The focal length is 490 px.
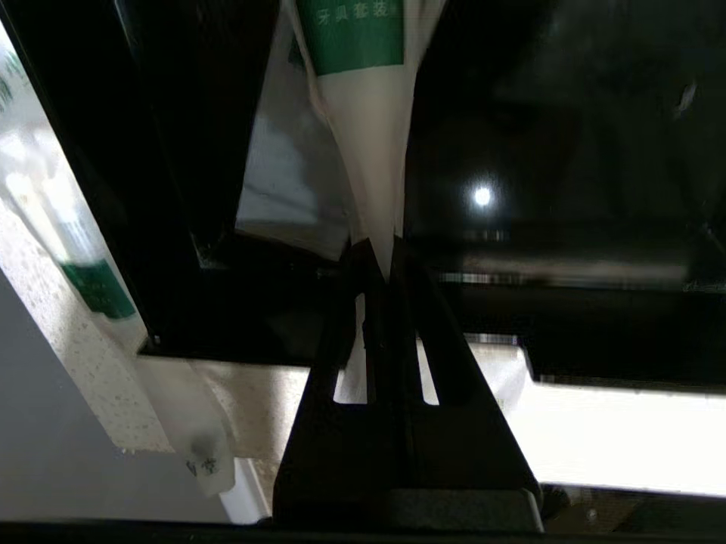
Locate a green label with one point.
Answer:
[358, 41]

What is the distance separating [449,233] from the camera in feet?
0.585

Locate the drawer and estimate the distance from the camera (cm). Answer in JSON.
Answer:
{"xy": [584, 165], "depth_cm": 15.9}

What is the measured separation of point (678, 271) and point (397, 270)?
0.374 ft

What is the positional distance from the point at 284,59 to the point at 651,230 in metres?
0.131

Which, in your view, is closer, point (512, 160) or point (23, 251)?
point (512, 160)

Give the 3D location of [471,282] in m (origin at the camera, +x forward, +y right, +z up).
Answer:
(0.182, 0.039, -0.004)

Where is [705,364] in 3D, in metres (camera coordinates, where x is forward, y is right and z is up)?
(0.148, 0.101, -0.027)

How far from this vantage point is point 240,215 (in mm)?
181

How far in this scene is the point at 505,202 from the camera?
0.554 ft

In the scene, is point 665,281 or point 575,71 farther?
point 665,281

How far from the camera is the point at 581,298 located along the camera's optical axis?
17.3 cm

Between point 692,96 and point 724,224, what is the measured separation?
45 mm

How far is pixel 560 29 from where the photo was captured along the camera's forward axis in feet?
0.448

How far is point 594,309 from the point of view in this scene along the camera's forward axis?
6.64 inches

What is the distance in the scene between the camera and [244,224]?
0.182 metres

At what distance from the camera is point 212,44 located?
0.492 feet

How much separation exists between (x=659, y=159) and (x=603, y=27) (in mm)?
45
